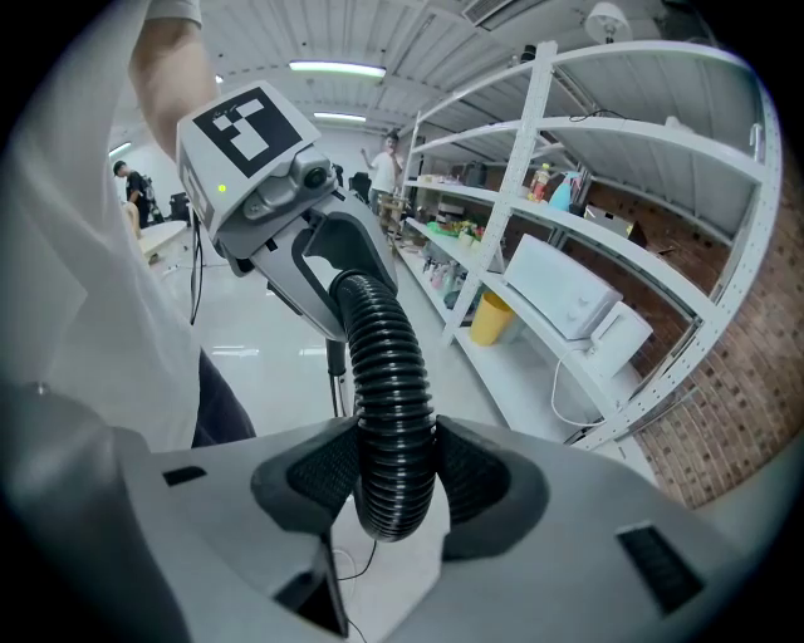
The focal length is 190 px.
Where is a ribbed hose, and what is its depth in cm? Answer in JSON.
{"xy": [392, 428], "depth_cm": 9.4}
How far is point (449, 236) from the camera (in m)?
1.601
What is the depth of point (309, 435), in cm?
7.5
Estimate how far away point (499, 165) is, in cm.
136.8
